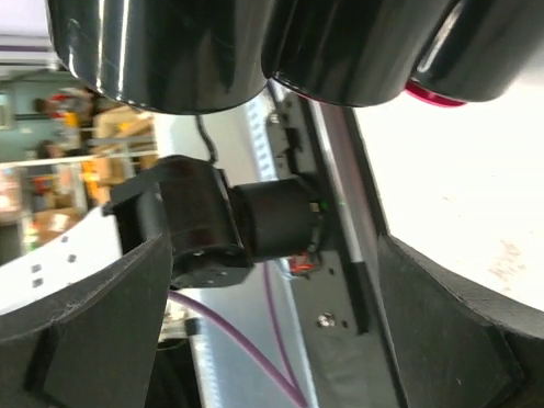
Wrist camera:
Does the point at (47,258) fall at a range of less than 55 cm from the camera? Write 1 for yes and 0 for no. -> 1
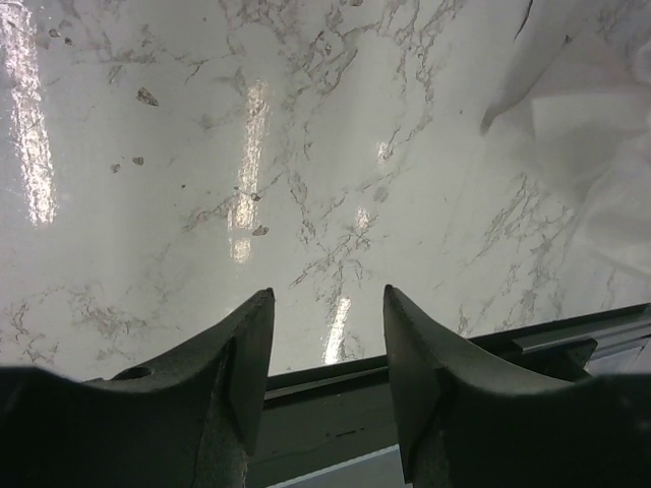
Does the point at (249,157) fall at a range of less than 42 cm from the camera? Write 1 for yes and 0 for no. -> 1
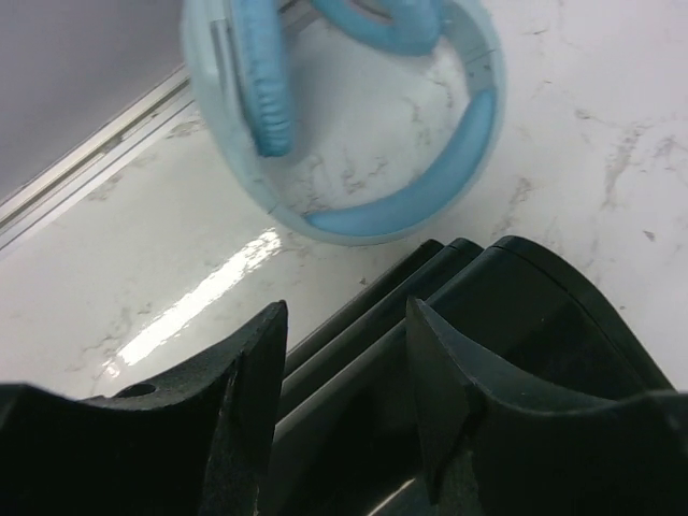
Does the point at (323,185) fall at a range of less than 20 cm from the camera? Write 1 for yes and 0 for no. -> 0
